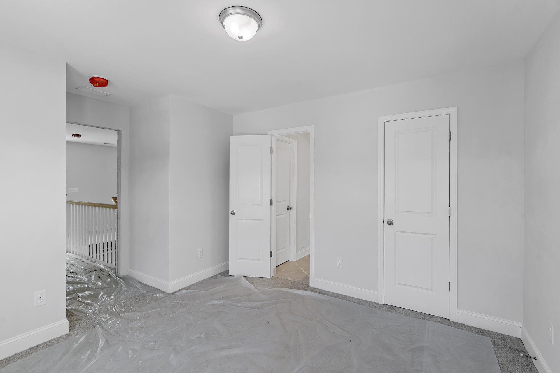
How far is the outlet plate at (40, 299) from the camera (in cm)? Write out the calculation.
Edges: (39, 291), (39, 305)
Physical size ≈ 12.5 cm
Size in the image = 305 - 291 = 14 px
Focal length ≈ 250 px
Distance = focal length * physical size / size in the image = 250 * 12.5 / 14 = 223.2 cm
